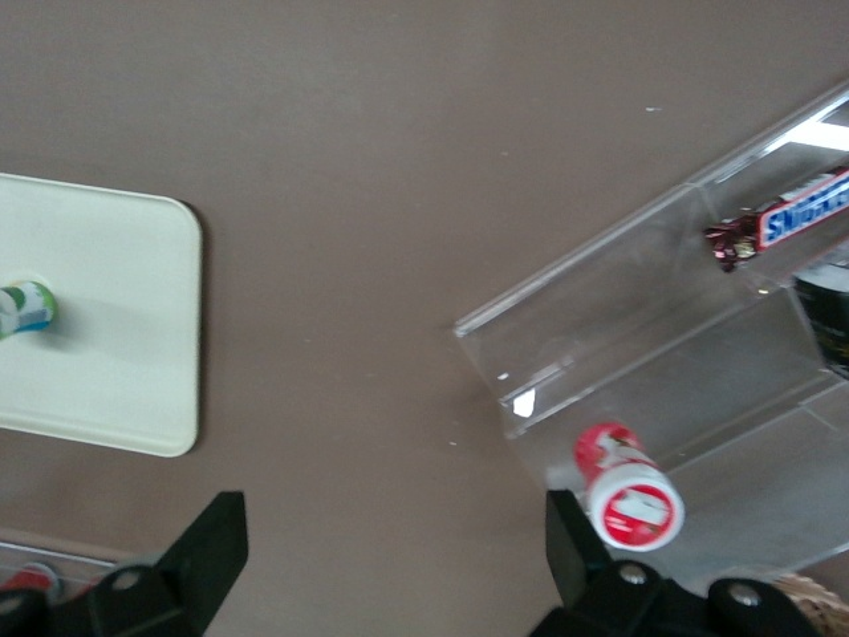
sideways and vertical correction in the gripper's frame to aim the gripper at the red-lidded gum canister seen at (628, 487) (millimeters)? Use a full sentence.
In the gripper's own frame, pointing the fingers straight at the red-lidded gum canister seen at (628, 487) calls for a shift of 132 millimeters to the right and 72 millimeters down.
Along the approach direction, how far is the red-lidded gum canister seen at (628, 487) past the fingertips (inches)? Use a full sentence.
The forward distance from the fingertips along the approach axis to the red-lidded gum canister seen at (628, 487) is 6.1 inches.
